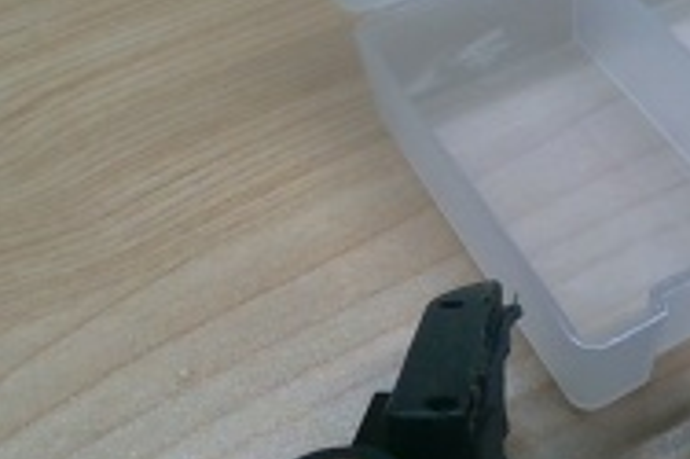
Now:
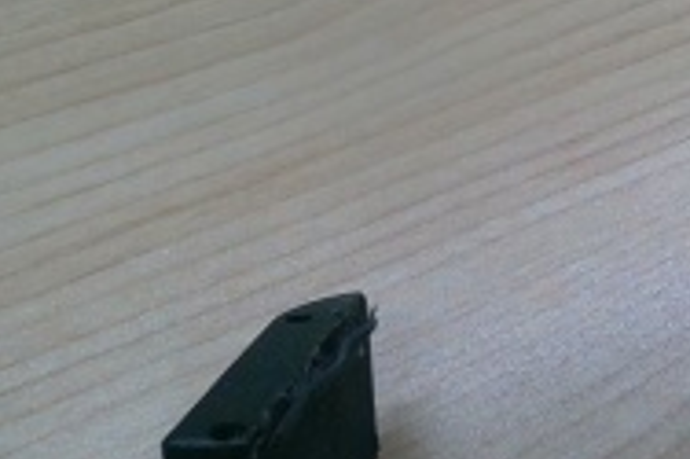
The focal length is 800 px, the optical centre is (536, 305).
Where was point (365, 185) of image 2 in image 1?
out of view
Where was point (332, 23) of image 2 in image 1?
out of view
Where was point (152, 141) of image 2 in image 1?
out of view
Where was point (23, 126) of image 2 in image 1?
out of view
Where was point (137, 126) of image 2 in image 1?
out of view
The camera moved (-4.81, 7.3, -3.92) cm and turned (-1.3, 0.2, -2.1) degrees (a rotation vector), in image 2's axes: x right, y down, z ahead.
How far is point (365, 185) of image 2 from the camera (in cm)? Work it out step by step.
In image 1: out of view, so can't triangulate
Depth by eye ≈ 12.8 cm
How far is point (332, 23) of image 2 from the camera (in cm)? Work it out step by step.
In image 1: out of view, so can't triangulate
Depth by eye ≈ 14.7 cm
